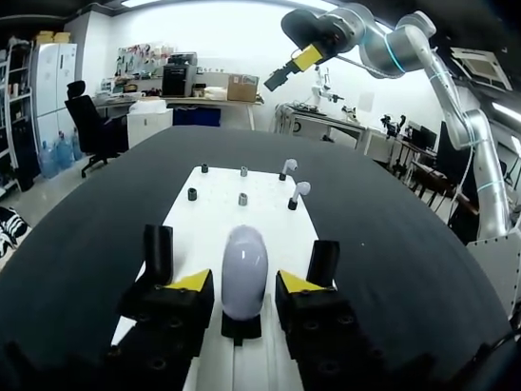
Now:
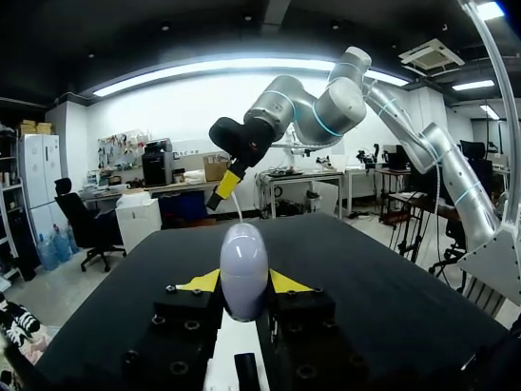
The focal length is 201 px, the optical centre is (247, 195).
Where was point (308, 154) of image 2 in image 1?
[335, 100]
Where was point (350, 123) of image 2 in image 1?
[417, 63]
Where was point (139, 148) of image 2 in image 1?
[161, 59]
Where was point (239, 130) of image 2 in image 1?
[317, 24]
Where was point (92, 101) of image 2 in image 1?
[118, 11]
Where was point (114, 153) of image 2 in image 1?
[134, 62]
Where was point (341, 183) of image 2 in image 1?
[361, 138]
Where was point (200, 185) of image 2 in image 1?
[219, 102]
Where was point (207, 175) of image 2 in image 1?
[229, 94]
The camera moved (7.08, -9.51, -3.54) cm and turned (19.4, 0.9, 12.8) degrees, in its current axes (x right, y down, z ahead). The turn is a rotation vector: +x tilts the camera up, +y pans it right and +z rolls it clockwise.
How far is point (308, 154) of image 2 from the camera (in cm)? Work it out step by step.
Match in image 1: (335, 100)
Lens distortion: too large to triangulate
Depth ≈ 261.7 cm
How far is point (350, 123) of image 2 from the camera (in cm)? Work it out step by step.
Match in image 1: (417, 63)
Lens distortion: too large to triangulate
Depth ≈ 34.3 cm
